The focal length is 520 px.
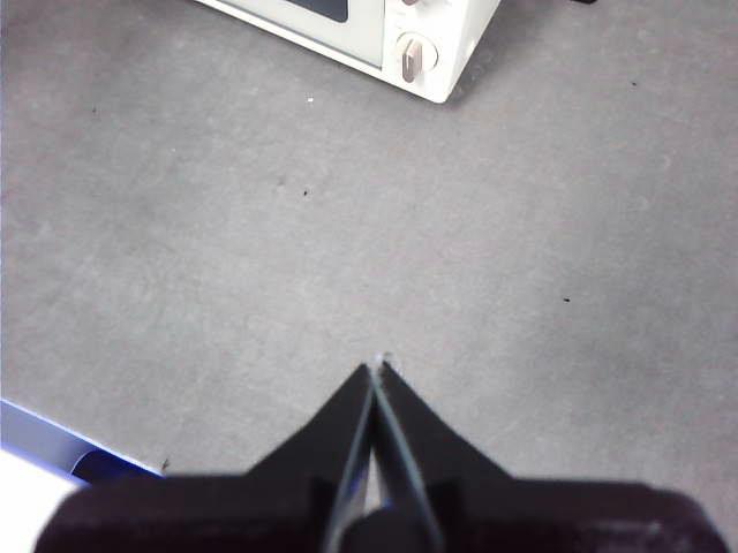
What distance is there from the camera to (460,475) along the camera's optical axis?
3.14 inches

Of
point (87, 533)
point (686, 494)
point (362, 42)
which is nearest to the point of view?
point (87, 533)

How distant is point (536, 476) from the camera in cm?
40.4

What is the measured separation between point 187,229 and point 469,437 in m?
0.296

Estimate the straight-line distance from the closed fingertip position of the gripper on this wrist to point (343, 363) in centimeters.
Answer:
29.7

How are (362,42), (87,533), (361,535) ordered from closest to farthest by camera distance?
1. (87,533)
2. (361,535)
3. (362,42)

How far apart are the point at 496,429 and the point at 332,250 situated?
202 millimetres

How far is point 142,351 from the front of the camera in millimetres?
420

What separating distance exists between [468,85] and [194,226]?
0.298 m

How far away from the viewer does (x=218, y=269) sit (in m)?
0.446

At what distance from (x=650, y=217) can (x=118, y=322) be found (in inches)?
18.68

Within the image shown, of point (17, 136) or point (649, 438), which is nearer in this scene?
point (649, 438)

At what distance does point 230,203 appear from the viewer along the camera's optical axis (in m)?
0.466

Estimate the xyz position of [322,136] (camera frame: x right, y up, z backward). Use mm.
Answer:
(-53, 131, -493)

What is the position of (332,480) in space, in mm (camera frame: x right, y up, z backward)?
(-7, -30, -76)

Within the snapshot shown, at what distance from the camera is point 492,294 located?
450mm

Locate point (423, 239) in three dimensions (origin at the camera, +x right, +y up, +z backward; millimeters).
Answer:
(41, 32, -464)

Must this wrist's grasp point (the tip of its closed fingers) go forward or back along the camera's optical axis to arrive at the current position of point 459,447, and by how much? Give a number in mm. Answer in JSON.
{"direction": "back", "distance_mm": 45}

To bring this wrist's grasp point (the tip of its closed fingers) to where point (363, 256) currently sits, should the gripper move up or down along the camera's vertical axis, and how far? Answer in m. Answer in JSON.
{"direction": "up", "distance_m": 0.042}

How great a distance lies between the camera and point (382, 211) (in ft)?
1.546

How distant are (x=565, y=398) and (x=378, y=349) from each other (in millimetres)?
157

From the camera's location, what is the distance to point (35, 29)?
1.690 ft

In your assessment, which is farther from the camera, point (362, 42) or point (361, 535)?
point (362, 42)

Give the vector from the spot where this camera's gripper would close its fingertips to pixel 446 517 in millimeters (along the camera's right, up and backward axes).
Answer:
(9, -4, 69)

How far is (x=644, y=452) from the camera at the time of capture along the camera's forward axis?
41.3cm

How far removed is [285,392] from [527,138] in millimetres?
325

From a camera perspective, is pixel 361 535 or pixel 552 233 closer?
pixel 361 535
